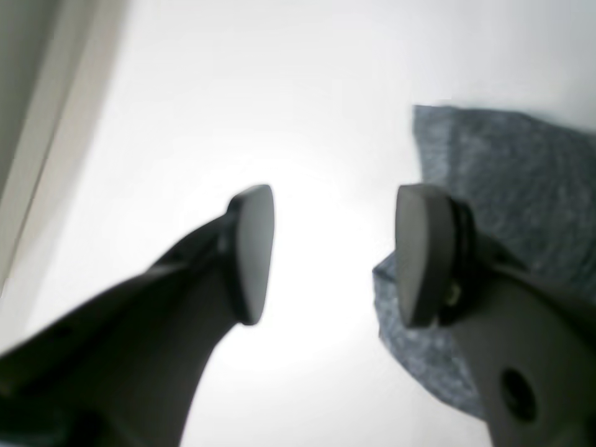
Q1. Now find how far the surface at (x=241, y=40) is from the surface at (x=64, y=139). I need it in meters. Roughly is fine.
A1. 0.26

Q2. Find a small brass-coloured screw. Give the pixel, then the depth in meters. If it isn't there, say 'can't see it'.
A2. can't see it

